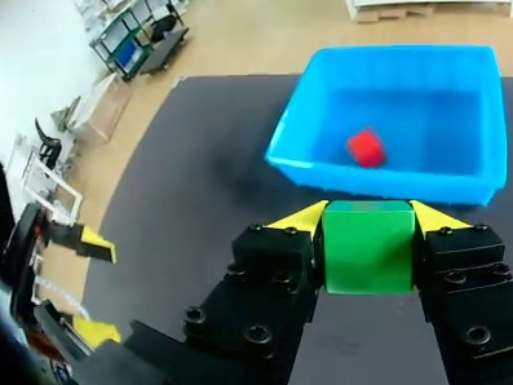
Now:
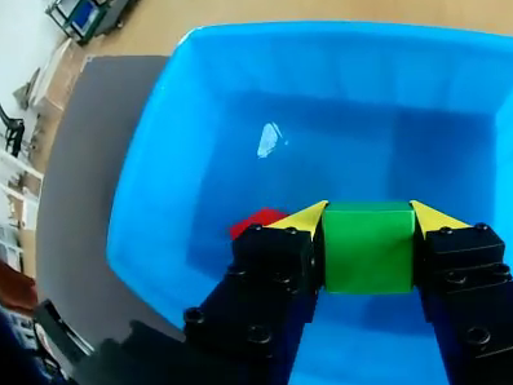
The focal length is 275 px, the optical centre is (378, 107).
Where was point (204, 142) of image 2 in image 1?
[321, 114]
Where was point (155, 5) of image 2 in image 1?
[200, 51]
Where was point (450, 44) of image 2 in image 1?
[453, 52]
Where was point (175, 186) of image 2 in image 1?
[306, 132]
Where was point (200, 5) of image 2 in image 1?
[248, 53]
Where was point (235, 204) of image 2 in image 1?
[341, 145]
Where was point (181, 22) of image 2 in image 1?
[230, 68]
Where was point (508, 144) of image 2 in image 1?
[489, 100]
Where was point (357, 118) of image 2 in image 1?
[411, 98]
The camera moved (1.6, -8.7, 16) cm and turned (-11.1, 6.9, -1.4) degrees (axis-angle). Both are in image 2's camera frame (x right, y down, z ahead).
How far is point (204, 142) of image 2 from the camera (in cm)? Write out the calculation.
Same point in image 1: (321, 114)
Lens distortion: too large to triangulate
Depth by eye ≈ 17.7 cm
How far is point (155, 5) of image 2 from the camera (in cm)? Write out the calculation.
Same point in image 1: (200, 51)
Lens distortion: too large to triangulate
Depth by eye ≈ 160.1 cm
